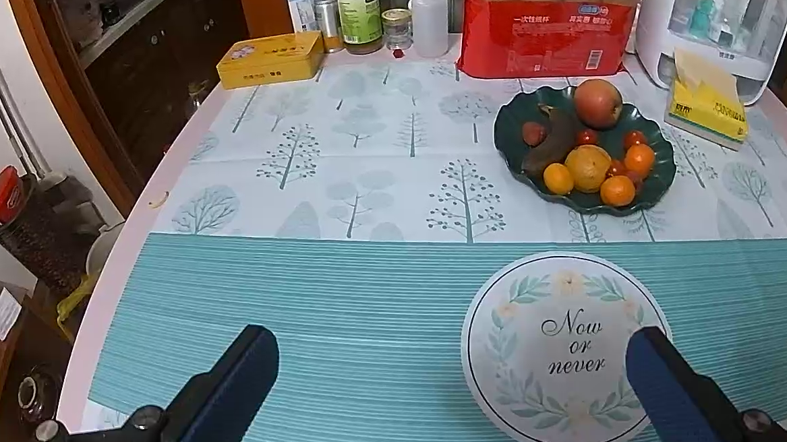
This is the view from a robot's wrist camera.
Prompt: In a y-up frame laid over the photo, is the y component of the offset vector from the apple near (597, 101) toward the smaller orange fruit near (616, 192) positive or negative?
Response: Negative

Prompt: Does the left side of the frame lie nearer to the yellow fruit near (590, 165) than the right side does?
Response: No

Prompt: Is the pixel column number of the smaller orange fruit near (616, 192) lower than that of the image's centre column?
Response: No

